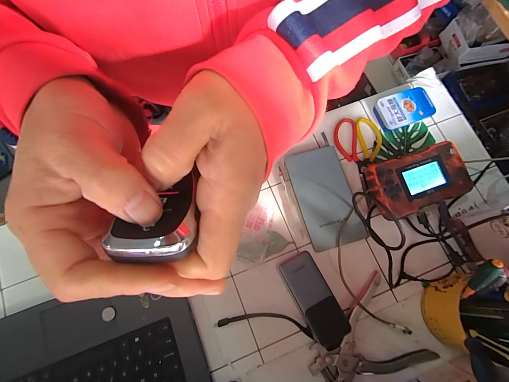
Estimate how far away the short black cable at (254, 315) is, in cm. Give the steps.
Endpoints: (218, 320), (311, 332)
Physical size ≈ 14.8 cm
Apparent size = √((311 − 218)² + (332 − 320)²) = 94 px
Focal length ≈ 260 px
Distance = focal length × physical size ÷ apparent size = 260 × 14.8 ÷ 94 = 40.9 cm
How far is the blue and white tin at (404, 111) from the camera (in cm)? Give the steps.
Endpoints: (375, 117), (431, 99)
Physical size ≈ 11.4 cm
Apparent size = √((431 − 375)² + (117 − 99)²) = 59 px
Distance = focal length × physical size ÷ apparent size = 260 × 11.4 ÷ 59 = 50.2 cm
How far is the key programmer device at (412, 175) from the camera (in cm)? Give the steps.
Endpoints: (375, 196), (464, 162)
Physical size ≈ 16.7 cm
Apparent size = √((464 − 375)² + (196 − 162)²) = 95 px
Distance = focal length × physical size ÷ apparent size = 260 × 16.7 ÷ 95 = 45.7 cm
